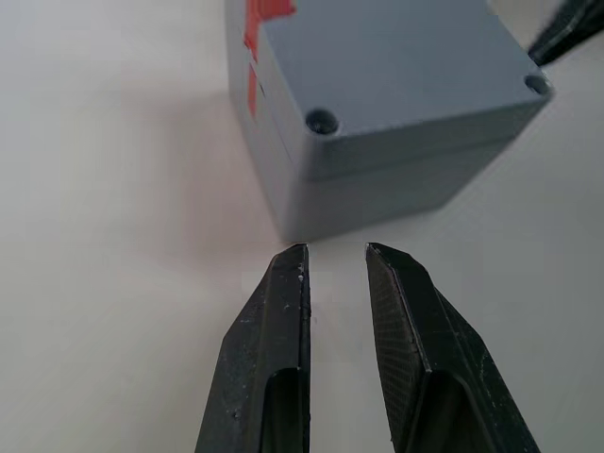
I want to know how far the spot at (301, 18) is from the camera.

It's about 0.098 metres away.

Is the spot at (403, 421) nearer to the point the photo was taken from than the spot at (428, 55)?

Yes

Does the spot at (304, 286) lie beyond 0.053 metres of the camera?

Yes

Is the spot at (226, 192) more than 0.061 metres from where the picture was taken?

Yes

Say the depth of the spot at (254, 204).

Maybe 0.136 metres.

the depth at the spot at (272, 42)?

Roughly 0.092 metres.

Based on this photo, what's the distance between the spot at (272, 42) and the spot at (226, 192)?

0.059 metres

